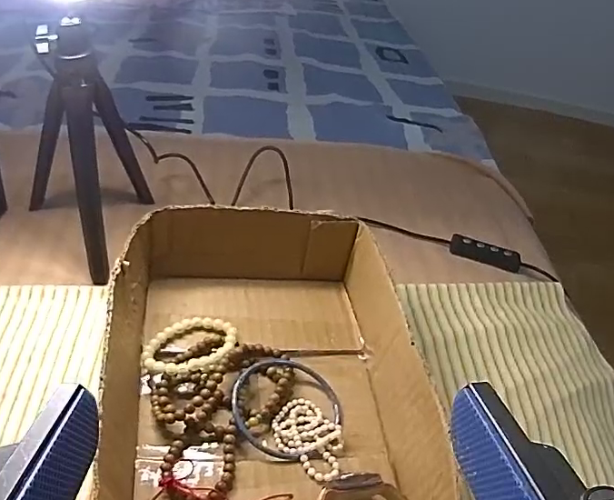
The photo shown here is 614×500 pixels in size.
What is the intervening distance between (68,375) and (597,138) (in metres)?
1.861

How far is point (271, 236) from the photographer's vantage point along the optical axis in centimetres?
41.7

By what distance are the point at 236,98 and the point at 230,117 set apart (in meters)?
0.068

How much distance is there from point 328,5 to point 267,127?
0.733 m

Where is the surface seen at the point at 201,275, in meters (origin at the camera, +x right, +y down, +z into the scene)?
(-0.081, 0.020, 0.423)

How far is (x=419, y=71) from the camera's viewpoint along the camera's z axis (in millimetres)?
964

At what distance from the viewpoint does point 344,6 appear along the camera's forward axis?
1285 mm

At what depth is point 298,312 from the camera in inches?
16.19

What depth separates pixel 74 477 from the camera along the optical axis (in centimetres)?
9.3

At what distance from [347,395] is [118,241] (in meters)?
0.238

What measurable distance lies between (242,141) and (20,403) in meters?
0.398

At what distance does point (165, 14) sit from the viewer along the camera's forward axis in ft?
3.414

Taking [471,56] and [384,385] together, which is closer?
[384,385]

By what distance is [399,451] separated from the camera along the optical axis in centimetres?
31.9

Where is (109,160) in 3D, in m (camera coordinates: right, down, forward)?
(-0.208, -0.095, 0.561)

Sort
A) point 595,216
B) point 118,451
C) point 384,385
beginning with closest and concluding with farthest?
point 118,451, point 384,385, point 595,216

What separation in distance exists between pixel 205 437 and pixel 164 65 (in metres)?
0.666

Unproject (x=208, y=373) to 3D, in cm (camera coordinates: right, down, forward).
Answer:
(-6.2, 7.8, 34.6)

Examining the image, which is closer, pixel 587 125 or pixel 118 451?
pixel 118 451

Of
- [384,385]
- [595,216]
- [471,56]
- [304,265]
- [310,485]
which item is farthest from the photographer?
[471,56]

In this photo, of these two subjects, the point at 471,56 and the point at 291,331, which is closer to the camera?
the point at 291,331

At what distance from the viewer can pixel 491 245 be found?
51.0 centimetres

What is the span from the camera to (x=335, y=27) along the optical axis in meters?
1.114
